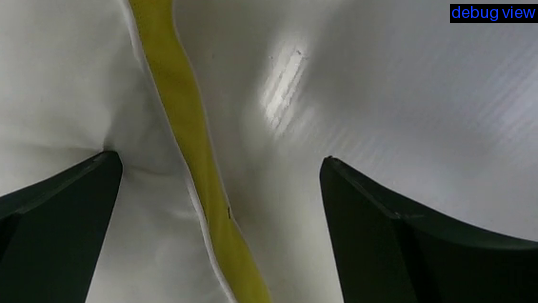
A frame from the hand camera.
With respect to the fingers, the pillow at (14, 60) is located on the left.
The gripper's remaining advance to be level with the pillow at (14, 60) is 22 mm.
